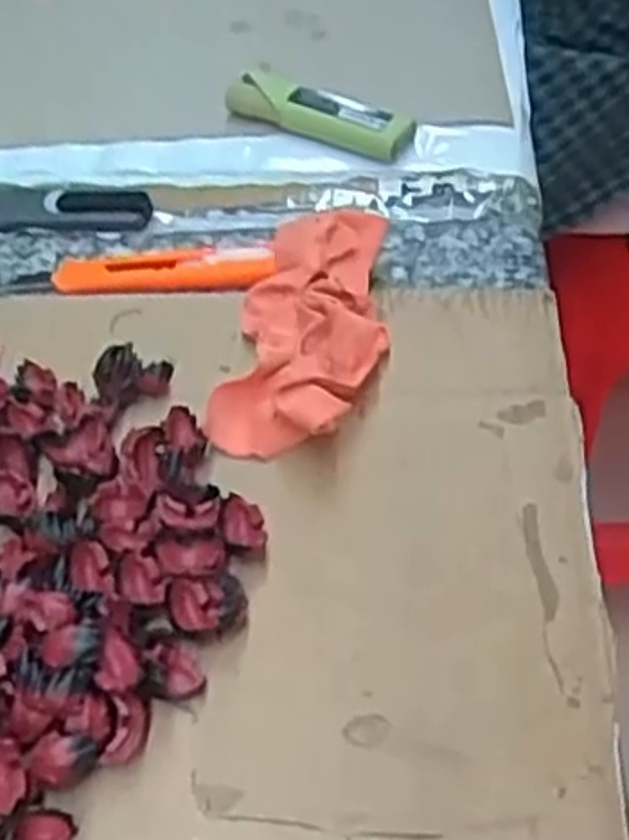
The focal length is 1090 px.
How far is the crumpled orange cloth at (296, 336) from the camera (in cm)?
35.9
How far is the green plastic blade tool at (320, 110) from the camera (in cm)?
45.3
